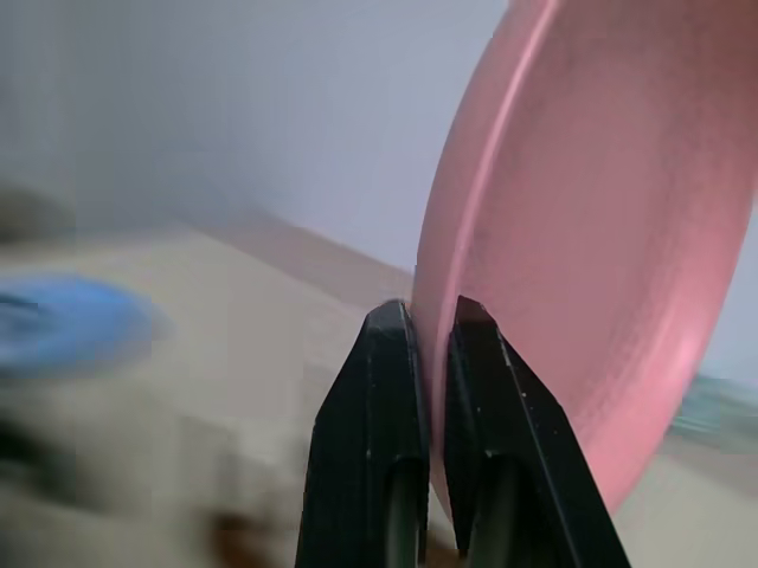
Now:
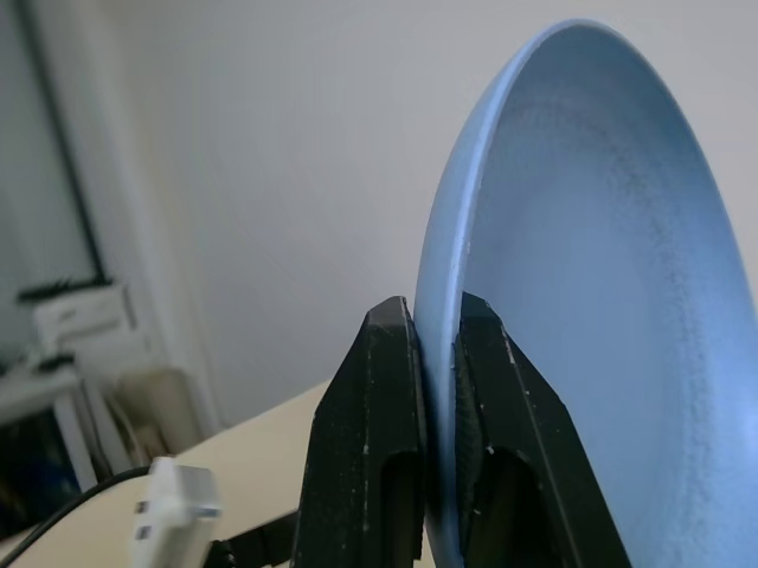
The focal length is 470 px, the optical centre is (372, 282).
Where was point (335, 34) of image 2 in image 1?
out of view
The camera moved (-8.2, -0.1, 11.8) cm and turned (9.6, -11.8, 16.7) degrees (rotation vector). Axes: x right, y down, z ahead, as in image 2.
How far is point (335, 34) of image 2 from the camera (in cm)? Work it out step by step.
Same point in image 1: out of view, so can't triangulate
Depth ~ 81.5 cm
